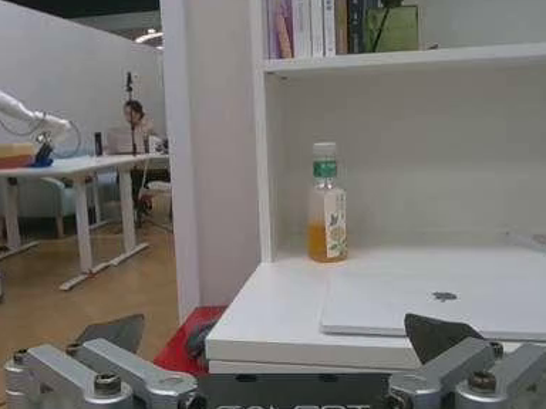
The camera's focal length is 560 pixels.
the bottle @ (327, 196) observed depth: 92.8 centimetres
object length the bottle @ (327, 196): 20.1 centimetres
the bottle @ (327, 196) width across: 6.0 centimetres
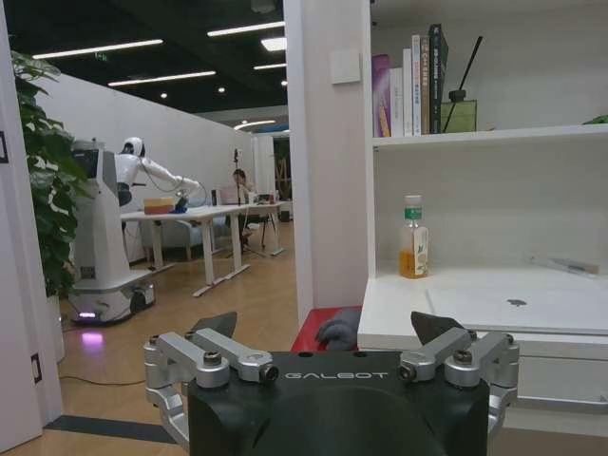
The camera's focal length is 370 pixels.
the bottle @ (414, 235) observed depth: 89.5 centimetres
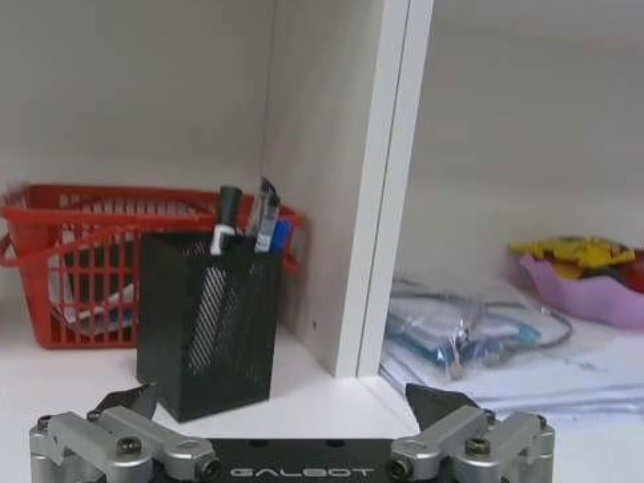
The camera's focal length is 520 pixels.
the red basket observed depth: 37.9 centimetres
